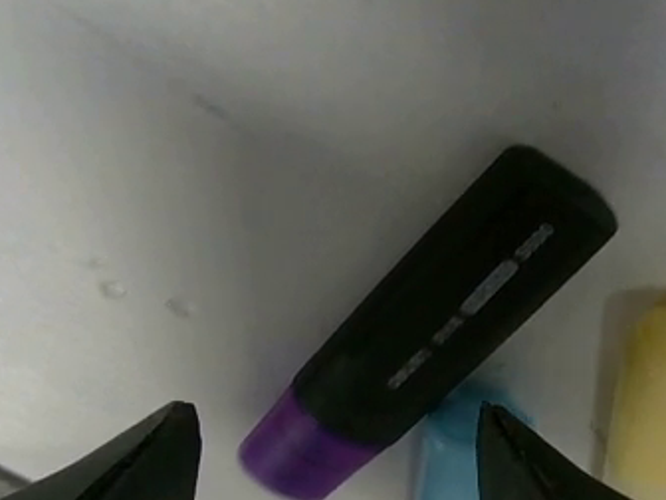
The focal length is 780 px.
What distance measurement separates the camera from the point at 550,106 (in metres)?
0.126

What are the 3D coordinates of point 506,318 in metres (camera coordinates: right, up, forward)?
(0.032, -0.013, 0.141)

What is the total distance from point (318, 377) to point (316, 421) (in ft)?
0.037

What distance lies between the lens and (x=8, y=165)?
15.8 cm

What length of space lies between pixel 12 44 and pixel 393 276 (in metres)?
0.078

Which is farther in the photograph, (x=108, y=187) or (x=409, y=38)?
(x=108, y=187)

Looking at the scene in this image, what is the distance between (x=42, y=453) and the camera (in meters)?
0.229

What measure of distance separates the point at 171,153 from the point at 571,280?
79mm

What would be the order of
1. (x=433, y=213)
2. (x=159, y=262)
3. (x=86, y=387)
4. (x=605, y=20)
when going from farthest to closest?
(x=86, y=387), (x=159, y=262), (x=433, y=213), (x=605, y=20)

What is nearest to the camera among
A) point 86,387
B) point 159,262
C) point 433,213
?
point 433,213

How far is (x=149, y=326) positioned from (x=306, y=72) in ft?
0.257

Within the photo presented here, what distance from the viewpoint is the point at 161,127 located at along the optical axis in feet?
0.475

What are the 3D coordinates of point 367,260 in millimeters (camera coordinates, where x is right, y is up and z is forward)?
(7, -2, 155)

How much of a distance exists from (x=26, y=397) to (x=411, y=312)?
122mm

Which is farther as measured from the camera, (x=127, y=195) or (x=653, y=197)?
(x=127, y=195)

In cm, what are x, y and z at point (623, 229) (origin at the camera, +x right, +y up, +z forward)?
(5.2, 0.4, 13.8)

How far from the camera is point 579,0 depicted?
11.5cm

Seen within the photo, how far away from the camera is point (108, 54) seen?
137 millimetres

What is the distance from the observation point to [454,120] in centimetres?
13.2

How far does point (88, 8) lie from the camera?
0.434ft

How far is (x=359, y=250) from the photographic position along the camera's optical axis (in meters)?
0.154

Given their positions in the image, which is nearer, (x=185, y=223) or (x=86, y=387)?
(x=185, y=223)

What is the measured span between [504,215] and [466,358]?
3.3 cm
